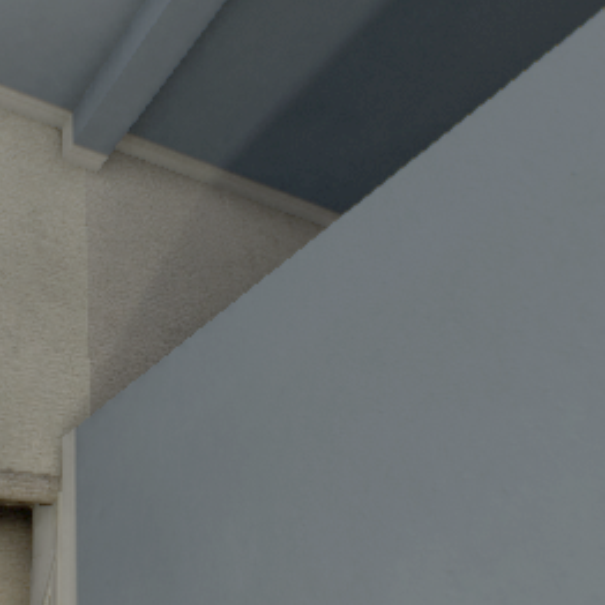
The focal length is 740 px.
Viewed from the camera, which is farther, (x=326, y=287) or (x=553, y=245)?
(x=326, y=287)

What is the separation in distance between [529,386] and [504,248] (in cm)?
17

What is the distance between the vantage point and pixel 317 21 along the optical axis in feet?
6.94

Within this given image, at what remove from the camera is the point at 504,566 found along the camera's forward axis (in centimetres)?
81

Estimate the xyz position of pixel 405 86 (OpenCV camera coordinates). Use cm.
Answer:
(28, -64, 239)

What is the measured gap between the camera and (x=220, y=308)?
7.67 ft

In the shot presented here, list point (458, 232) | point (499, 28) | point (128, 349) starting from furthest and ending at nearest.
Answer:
1. point (499, 28)
2. point (128, 349)
3. point (458, 232)

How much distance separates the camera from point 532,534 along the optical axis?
80 cm

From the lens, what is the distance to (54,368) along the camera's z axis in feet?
5.96

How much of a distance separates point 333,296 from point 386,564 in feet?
1.26

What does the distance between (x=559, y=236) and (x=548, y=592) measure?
368 millimetres

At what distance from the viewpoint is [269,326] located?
3.97 ft

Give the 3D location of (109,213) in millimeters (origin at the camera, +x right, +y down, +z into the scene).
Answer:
(-598, -267, 2211)

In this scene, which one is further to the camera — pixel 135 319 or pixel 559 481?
pixel 135 319

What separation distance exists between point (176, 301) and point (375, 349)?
1293 millimetres

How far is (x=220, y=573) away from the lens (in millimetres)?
1150

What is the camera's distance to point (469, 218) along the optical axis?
3.17 ft

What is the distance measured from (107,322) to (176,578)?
0.94 m

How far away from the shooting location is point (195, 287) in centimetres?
231

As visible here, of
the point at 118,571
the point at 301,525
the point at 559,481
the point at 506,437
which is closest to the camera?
the point at 559,481

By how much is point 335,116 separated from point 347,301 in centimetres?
147

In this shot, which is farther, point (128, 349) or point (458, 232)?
point (128, 349)

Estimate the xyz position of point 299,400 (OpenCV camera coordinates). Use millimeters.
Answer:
(-13, 150, 1112)
